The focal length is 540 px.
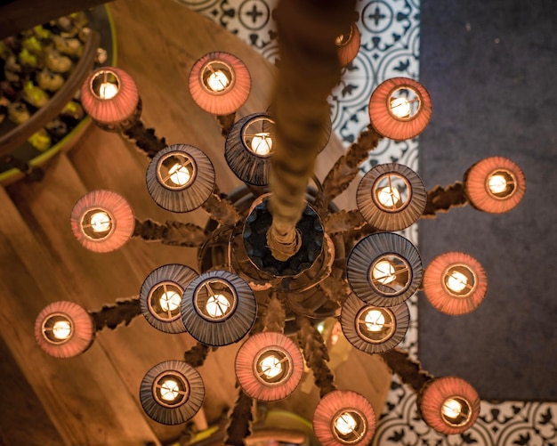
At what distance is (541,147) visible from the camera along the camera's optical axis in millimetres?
2748

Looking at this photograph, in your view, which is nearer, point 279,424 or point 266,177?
point 266,177

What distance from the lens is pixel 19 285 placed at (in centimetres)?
219

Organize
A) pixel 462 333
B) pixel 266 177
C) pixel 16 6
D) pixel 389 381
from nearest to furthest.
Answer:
pixel 266 177 → pixel 16 6 → pixel 389 381 → pixel 462 333

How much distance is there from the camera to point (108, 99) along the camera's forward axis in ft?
4.47

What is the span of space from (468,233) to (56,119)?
199 centimetres

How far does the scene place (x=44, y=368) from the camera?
217cm

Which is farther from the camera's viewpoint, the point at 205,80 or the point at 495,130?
the point at 495,130

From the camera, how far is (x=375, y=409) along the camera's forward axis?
219 centimetres

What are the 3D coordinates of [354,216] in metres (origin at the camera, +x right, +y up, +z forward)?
(0.19, 0.02, 1.32)

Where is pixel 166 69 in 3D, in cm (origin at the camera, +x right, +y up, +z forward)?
(-47, 64, 228)

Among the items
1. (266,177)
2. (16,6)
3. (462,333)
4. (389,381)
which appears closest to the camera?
(266,177)

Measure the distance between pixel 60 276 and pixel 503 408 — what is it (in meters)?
2.14

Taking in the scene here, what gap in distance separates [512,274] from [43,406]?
7.29 feet

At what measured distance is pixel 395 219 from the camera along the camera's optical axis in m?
1.23

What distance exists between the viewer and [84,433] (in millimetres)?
2195

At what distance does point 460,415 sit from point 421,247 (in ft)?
4.58

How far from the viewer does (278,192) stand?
657 mm

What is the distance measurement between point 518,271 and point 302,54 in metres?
2.57

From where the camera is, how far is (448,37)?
2.82 metres

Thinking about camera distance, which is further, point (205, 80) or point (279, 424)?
point (279, 424)

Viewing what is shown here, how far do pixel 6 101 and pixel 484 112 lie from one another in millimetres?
2232

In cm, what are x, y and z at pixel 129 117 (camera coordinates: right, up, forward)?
(-38, 27, 138)
